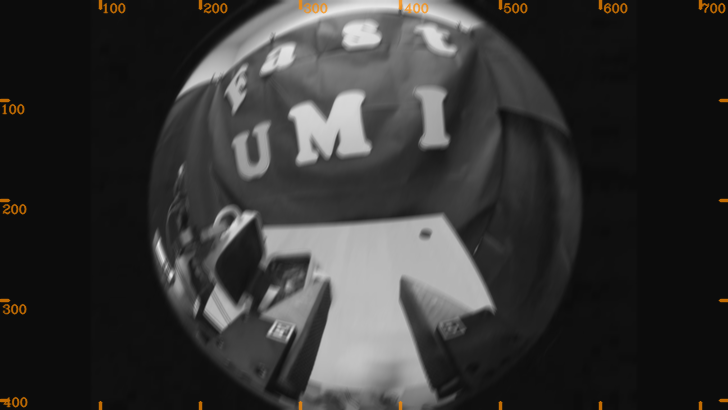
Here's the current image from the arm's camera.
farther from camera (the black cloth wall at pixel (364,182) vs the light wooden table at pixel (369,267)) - The black cloth wall
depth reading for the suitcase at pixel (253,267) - 49.2cm
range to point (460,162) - 75.1cm
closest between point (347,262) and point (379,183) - Point (347,262)
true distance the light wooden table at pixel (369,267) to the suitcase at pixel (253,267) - 41.7cm
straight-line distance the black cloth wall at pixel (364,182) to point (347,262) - 40.1cm
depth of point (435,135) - 68.9cm
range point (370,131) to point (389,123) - 9.2cm
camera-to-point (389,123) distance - 67.3cm
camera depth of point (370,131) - 69.6cm
